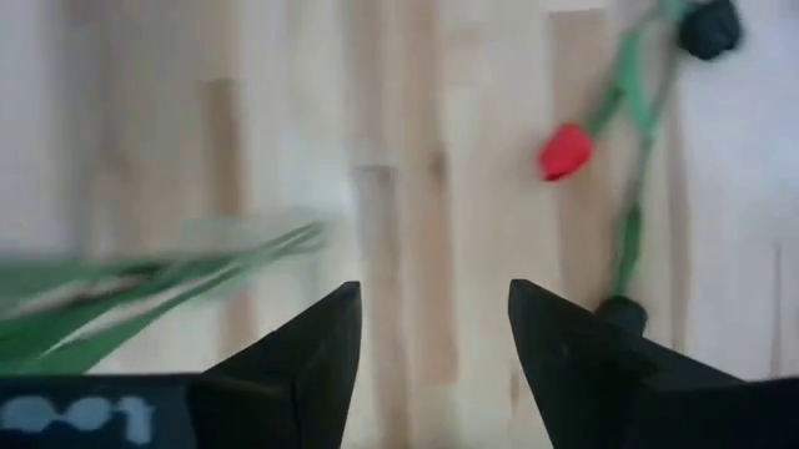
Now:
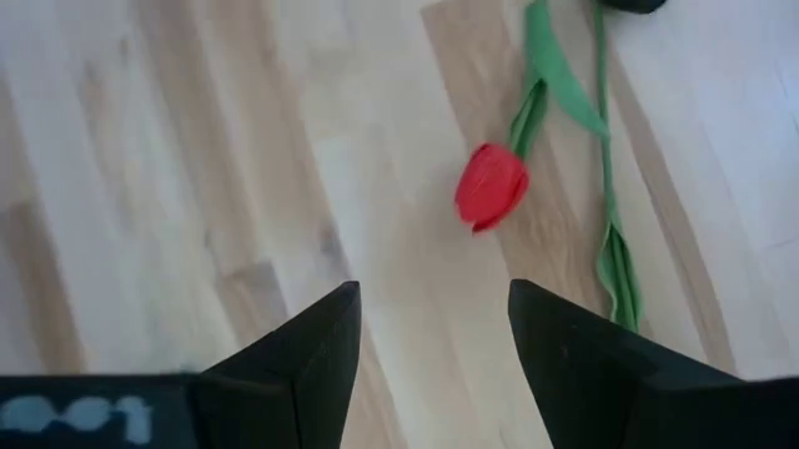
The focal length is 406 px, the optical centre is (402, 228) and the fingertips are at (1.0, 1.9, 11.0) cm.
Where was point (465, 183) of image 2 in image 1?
[548, 146]
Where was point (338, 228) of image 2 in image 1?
[450, 155]
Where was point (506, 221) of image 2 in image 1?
[565, 180]
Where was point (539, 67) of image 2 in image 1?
[621, 81]
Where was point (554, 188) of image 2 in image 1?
[603, 166]
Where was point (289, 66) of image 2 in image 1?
[442, 28]
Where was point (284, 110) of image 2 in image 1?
[430, 59]
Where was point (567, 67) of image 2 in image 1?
[639, 86]
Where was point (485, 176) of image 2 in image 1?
[563, 145]
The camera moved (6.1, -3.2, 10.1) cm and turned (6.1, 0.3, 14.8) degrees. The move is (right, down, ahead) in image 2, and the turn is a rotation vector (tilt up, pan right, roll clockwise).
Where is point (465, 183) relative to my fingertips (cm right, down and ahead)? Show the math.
Match in image 1: (548, 146)
Lens distortion: small
Corrected for the turn = (548, 146) rotated by (-6.1, -0.3, -14.8) degrees = (523, 157)
Disparity in x = 523 − 465 = 58 px
Pixels from centre = 523 − 402 = 121 px
Depth = (focal length × move right − pixels from centre × move ahead) / disparity = (406 × 6.1 − 121 × 10.1) / 58 = (2476.6 − 1222.1) / 58 = 1254.5 / 58 = 21.6 cm
Right of the camera = (x − centre x) × depth / focal length = (465 − 402) × 21.6 / 406 = 3.4 cm
Down from the camera = (y − centre y) × depth / focal length = (183 − 228) × 21.6 / 406 = -2.4 cm
From the fingertips = (right, down, depth) − fingertips = (3.4, -2.4, 21.6) − (1.0, 1.9, 11.0) = (2.4, -4.3, 10.6) cm
Between the fingers? no
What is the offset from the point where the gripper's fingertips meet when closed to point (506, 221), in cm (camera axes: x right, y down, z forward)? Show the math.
Match in image 1: (565, 180)
Lens distortion: small
Corrected for the turn = (565, 180) rotated by (-6.1, -0.3, -14.8) degrees = (549, 184)
Disparity in x = 549 − 506 = 43 px
Pixels from centre = 549 − 402 = 147 px
Depth = (focal length × move right − pixels from centre × move ahead) / disparity = (406 × 6.1 − 147 × 10.1) / 43 = (2476.6 − 1484.7) / 43 = 991.9 / 43 = 23.1 cm
Right of the camera = (x − centre x) × depth / focal length = (506 − 402) × 23.1 / 406 = 5.9 cm
Down from the camera = (y − centre y) × depth / focal length = (221 − 228) × 23.1 / 406 = -0.4 cm
From the fingertips = (right, down, depth) − fingertips = (5.9, -0.4, 23.1) − (1.0, 1.9, 11.0) = (4.9, -2.3, 12.1) cm
Between the fingers? no
